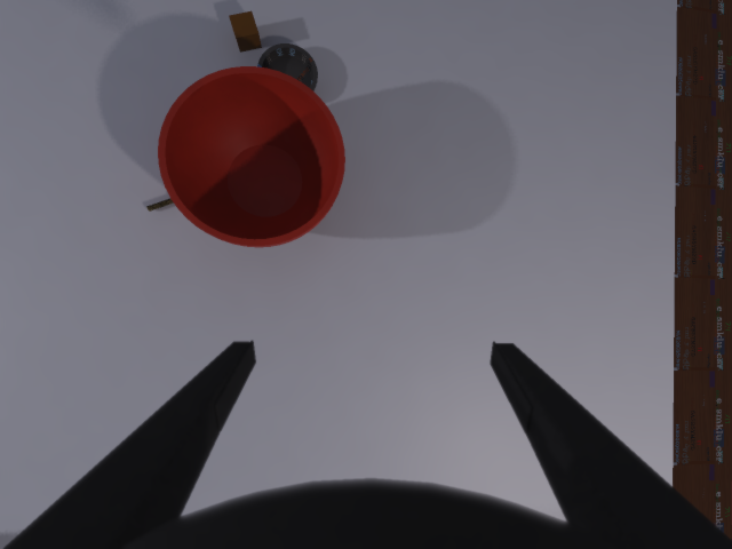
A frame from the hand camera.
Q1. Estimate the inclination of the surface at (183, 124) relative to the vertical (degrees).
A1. 5

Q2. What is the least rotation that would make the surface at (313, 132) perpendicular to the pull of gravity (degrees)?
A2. 68

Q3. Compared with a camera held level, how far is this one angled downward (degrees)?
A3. 81

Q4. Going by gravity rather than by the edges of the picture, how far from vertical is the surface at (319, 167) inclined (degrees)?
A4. 34

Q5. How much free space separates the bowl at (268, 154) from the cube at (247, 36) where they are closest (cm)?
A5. 6.1

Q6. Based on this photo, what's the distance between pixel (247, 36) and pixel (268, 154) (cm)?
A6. 9.9

